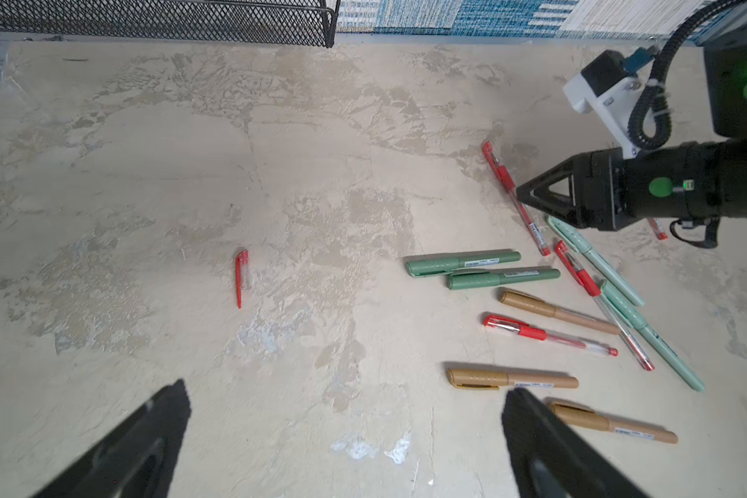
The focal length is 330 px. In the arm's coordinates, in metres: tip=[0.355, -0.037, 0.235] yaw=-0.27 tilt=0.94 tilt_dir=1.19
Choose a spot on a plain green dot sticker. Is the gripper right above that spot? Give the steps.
Plain green dot sticker: at (659, 187)
Where the gripper would land: (302, 399)
Error right in the image ≈ 0.275 m
Error up in the image ≈ 0.142 m
Image right, in the arm's axes = (cos(yaw), sin(yaw)) = (cos(-0.27), sin(-0.27)) = (0.964, -0.267)
Image up, in the arm's axes = (-sin(yaw), cos(yaw)) = (0.267, 0.964)
Move = error right × image right + error up × image up = 0.275 × (0.964, -0.267) + 0.142 × (0.267, 0.964) = (0.303, 0.063) m
New position = tip + move = (0.355, -0.037) + (0.303, 0.063) = (0.658, 0.026) m
Distance to move = √(0.303² + 0.063²) = 0.309 m
Lined up (within 0.02 m)? 0.309 ≥ 0.02, so no
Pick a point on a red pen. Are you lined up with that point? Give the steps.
Red pen: at (496, 165)
Where the gripper would land: (302, 399)
Error right in the image ≈ 0.234 m
Error up in the image ≈ 0.248 m
Image right, in the arm's axes = (cos(yaw), sin(yaw)) = (cos(-0.27), sin(-0.27)) = (0.964, -0.267)
Image up, in the arm's axes = (-sin(yaw), cos(yaw)) = (0.267, 0.964)
Move = error right × image right + error up × image up = 0.234 × (0.964, -0.267) + 0.248 × (0.267, 0.964) = (0.292, 0.177) m
New position = tip + move = (0.355, -0.037) + (0.292, 0.177) = (0.647, 0.140) m
Distance to move = √(0.292² + 0.177²) = 0.341 m
Lined up (within 0.02 m)? 0.341 ≥ 0.02, so no
